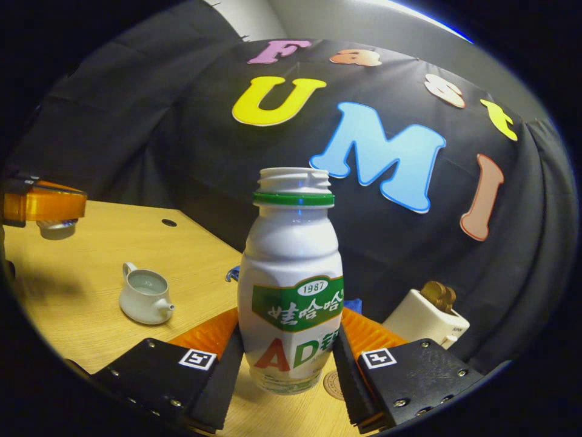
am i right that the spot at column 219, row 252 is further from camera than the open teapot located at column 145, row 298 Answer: yes
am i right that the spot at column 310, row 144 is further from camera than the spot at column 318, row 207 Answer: yes
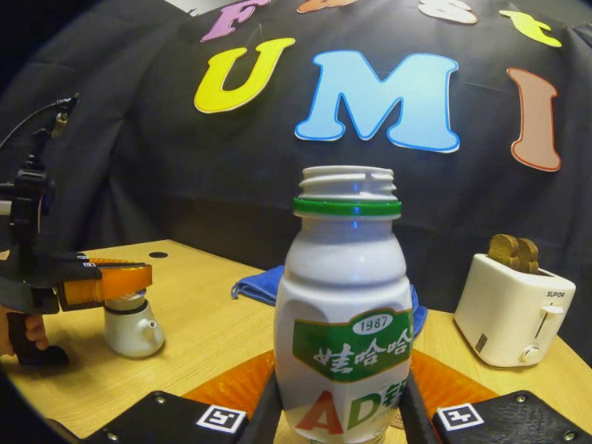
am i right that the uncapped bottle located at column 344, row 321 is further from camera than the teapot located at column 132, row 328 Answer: no
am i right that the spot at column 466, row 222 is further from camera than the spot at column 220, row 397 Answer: yes
